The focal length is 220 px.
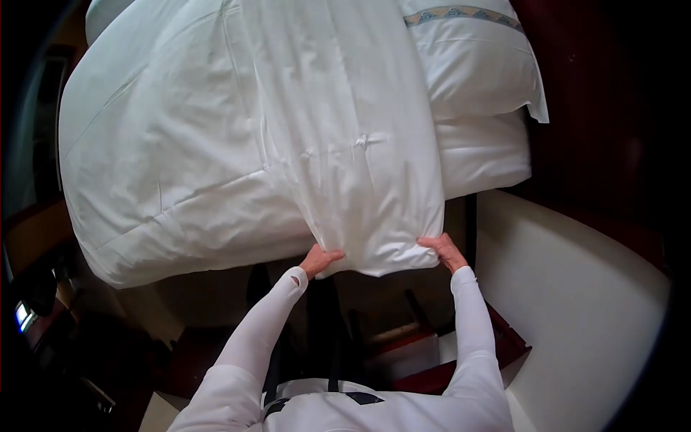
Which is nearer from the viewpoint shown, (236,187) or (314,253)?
(236,187)

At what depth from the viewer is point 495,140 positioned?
49.9cm

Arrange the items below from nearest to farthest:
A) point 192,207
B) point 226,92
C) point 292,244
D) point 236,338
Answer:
point 236,338, point 226,92, point 192,207, point 292,244

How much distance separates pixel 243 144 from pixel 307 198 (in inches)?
7.32

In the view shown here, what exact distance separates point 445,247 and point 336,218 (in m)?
0.27

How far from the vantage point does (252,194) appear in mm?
463

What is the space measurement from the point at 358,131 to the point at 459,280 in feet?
1.28

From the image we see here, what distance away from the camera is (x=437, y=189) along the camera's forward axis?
48.2cm

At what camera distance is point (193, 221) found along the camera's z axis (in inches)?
17.98

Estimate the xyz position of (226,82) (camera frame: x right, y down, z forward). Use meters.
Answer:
(-0.246, -0.290, 0.369)

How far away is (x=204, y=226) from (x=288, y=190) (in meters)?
0.23

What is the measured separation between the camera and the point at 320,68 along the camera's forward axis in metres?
0.39

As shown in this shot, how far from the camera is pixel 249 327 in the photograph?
300 millimetres

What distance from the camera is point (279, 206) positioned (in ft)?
1.63

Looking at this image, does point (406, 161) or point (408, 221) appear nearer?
point (406, 161)

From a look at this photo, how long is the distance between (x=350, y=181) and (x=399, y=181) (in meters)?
0.11

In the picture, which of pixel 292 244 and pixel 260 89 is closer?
pixel 260 89

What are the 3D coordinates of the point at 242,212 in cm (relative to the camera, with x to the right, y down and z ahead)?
(-22.7, -0.9, 48.1)

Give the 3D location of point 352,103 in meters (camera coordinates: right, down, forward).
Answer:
(0.026, -0.232, 0.416)

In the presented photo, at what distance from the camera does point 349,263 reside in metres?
0.59

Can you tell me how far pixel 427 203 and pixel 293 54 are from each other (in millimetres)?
450

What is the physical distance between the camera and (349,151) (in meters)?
0.44

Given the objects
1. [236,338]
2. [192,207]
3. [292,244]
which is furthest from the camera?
[292,244]
